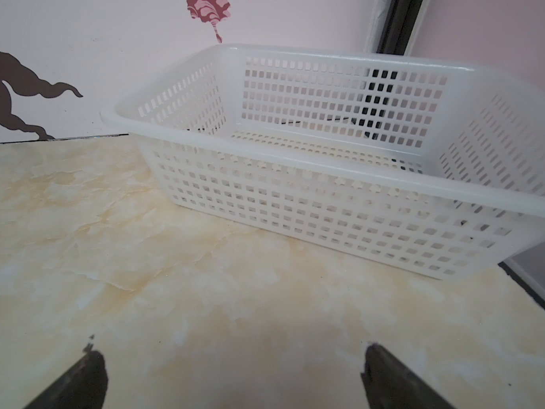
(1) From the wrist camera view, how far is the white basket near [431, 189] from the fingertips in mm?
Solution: Roughly 143 mm.
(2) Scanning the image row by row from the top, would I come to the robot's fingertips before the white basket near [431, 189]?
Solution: No.
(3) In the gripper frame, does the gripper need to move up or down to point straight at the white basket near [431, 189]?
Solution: Up.
